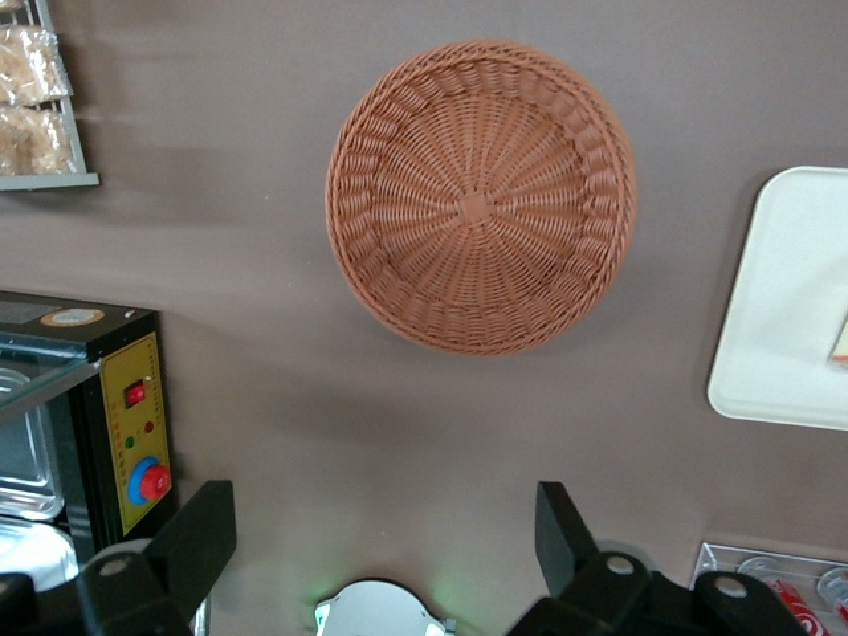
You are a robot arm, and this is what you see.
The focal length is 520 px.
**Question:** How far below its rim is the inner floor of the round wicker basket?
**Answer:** 2 inches.

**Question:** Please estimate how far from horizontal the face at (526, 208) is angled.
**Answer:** 2 deg.

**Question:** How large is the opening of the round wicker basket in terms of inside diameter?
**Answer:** 11 inches.

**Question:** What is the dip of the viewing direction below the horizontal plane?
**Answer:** 70 deg.

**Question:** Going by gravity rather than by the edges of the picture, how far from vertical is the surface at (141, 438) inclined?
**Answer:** 0 deg.

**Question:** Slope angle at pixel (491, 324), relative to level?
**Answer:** 52 deg.

